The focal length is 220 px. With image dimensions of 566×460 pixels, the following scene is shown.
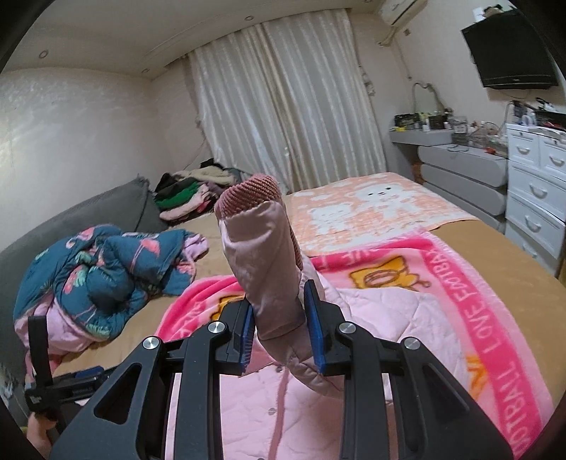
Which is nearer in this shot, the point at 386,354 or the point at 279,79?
the point at 386,354

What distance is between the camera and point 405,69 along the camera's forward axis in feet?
5.92

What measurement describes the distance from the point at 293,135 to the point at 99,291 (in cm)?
241.6

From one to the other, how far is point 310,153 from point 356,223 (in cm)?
187.8

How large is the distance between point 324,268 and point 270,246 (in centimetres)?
56.8

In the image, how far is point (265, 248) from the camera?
0.284ft

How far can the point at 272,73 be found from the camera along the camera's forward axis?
82.23 inches

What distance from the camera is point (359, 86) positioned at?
2.09 m

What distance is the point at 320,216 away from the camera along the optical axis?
108.7 centimetres

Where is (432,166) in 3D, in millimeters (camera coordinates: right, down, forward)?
(1422, -619, 1616)

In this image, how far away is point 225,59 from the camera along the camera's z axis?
2.05m

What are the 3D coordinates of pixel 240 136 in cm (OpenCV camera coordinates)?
(-52.5, -121.9, 252.0)

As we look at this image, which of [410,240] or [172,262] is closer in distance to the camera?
[410,240]

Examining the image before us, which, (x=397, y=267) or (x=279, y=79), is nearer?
(x=397, y=267)

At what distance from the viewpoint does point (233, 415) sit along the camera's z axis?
27.4 cm

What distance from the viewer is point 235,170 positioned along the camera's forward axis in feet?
8.40

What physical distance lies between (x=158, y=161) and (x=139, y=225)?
1181 mm

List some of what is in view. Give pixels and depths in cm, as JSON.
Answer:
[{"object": "grey dresser", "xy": [460, 176], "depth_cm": 121.7}]
